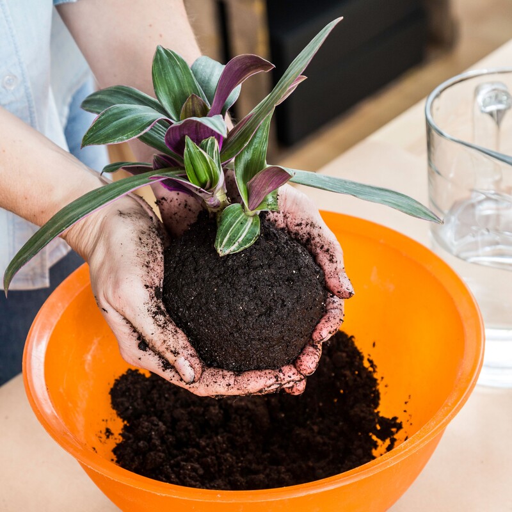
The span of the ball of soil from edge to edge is 107 millimeters.
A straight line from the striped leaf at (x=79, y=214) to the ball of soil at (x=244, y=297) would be 126 millimeters long.
